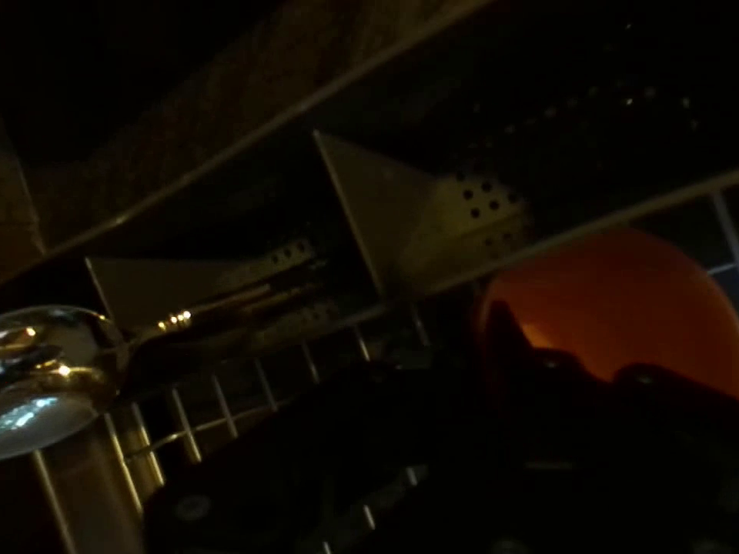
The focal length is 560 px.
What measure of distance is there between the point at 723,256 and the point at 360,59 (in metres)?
0.18

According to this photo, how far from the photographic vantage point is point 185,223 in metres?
0.18

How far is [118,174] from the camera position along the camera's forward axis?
0.36 meters

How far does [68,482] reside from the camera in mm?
263

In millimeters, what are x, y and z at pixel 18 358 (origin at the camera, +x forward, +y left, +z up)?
(159, 99, -23)

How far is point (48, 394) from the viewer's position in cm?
16.2

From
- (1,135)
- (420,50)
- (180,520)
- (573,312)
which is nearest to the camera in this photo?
(180,520)

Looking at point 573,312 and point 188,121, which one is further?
point 188,121

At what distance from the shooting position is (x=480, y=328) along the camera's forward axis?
0.16 meters

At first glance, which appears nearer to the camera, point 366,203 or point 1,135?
point 366,203

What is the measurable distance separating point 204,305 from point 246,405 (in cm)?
12.0

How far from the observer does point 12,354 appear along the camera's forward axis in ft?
0.52

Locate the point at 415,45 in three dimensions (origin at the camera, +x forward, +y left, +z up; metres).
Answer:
(0.119, -0.010, 0.049)

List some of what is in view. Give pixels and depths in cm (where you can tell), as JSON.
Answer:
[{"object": "small orange plastic-looking cup", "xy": [640, 307]}, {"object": "shiny metal spoon", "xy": [0, 392], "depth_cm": 15.6}]

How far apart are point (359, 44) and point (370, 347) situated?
0.492ft

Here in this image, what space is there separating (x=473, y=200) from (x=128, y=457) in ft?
0.70

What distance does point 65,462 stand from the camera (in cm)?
26.4

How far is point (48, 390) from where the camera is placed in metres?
0.16
